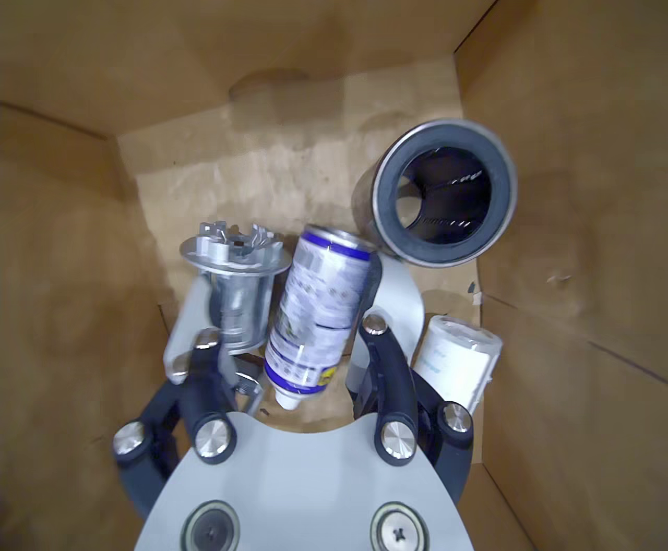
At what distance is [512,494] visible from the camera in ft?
0.488

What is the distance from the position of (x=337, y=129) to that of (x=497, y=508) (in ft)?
0.891

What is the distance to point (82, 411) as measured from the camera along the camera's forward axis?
0.114 m

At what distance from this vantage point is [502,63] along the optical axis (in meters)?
0.101

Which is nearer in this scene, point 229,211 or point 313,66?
point 313,66

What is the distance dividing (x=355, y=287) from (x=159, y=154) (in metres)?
0.146

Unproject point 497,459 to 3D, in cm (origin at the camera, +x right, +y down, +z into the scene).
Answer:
(12.6, 13.3, 16.5)

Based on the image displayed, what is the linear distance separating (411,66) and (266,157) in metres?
0.100

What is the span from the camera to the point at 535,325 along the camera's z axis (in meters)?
0.114

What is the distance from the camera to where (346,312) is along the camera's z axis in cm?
12.5

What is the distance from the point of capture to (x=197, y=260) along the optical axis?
0.114 meters

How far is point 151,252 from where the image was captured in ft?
0.554

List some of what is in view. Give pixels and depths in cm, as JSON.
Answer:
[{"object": "spray can", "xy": [314, 313], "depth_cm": 12.4}]

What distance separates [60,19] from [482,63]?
17.1 centimetres

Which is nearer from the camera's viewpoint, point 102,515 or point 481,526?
point 102,515

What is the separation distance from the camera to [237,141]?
152 millimetres

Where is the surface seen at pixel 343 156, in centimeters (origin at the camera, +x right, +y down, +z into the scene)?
(1.4, -6.8, 14.9)
